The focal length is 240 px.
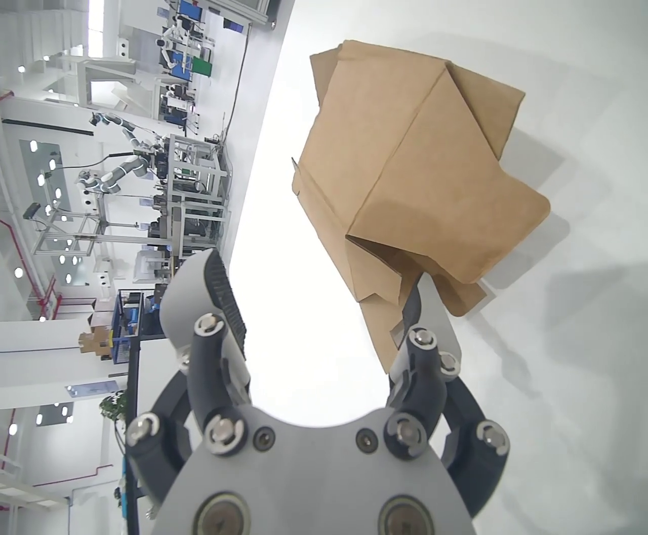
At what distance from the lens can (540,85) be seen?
0.096 metres

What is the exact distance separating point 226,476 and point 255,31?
376.2cm

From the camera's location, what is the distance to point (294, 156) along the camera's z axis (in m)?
0.313

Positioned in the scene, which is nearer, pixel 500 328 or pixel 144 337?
pixel 500 328

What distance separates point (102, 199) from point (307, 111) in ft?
14.515

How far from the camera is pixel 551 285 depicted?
3.73 inches

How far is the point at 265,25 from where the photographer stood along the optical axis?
2248mm

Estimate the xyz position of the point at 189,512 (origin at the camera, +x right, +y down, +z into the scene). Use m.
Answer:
(-0.026, 0.049, 0.045)

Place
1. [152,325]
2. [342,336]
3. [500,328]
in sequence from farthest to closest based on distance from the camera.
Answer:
[152,325]
[342,336]
[500,328]

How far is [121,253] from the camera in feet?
15.111

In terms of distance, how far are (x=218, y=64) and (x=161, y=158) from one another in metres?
2.513

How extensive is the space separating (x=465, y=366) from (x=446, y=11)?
20.9 centimetres

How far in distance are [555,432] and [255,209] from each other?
17.77 inches

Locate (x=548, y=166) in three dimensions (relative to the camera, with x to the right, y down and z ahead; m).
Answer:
(0.099, -0.044, 0.096)

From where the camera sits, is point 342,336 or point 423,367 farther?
point 342,336

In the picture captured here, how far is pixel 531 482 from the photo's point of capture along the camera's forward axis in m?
0.094

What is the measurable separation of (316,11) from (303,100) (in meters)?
0.102

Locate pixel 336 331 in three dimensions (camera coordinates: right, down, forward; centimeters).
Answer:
(1.9, 5.6, 22.5)

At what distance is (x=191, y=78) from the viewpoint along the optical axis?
5.546 meters

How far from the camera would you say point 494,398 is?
11.1cm

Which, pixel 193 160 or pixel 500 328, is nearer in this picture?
pixel 500 328

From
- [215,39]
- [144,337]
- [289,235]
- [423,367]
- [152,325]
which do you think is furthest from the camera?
[215,39]

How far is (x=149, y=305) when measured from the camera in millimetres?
4204
